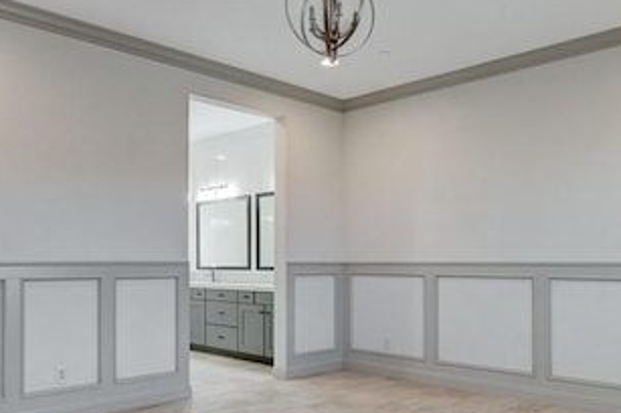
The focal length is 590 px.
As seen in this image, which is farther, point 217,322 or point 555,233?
point 217,322

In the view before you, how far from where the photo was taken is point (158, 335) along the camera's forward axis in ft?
15.4

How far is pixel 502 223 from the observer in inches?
204

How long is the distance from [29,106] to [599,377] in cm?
463

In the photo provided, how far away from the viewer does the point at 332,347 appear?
6.17 metres

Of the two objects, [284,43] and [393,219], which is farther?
[393,219]

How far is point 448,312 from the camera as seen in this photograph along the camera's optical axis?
5.44 metres

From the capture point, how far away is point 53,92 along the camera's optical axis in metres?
4.24

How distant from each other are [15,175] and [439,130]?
3656 mm

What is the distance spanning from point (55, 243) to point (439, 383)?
3.53 m

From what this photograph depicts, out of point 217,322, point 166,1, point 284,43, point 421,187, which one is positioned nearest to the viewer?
point 166,1

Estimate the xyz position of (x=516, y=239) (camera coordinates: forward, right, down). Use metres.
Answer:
(5.07, 1.74, 0.30)

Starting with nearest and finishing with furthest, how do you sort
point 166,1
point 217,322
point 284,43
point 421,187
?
1. point 166,1
2. point 284,43
3. point 421,187
4. point 217,322

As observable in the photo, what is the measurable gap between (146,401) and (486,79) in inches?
156

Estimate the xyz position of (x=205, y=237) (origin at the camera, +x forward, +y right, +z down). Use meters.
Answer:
(8.30, -1.49, 0.46)

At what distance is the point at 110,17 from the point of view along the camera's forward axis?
14.0ft

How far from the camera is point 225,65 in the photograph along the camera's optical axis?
208 inches

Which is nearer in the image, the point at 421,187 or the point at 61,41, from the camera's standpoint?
the point at 61,41

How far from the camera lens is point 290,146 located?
5.94 meters

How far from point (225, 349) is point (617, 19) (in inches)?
200

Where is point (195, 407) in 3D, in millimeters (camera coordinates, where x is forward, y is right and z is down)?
(4513, -909, 1590)

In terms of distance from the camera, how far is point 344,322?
6271 millimetres

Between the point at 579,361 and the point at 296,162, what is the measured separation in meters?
3.10
